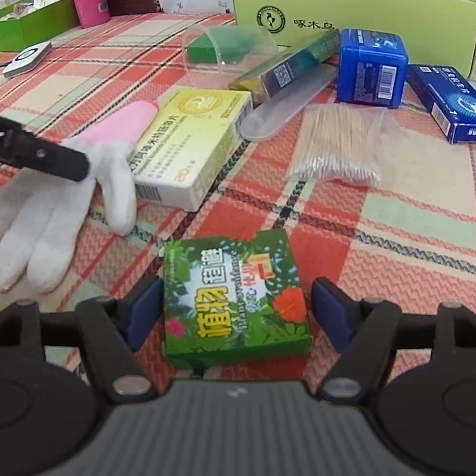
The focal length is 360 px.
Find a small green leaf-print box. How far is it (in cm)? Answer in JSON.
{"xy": [235, 298], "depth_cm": 13.4}
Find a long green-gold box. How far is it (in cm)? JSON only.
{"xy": [286, 67], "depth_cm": 28.3}
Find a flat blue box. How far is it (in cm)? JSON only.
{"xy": [455, 103], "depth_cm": 25.3}
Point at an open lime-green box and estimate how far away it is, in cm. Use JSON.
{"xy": [356, 9], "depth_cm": 31.6}
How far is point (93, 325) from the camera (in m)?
0.08
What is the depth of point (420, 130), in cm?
25.9
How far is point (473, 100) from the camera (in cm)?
25.7
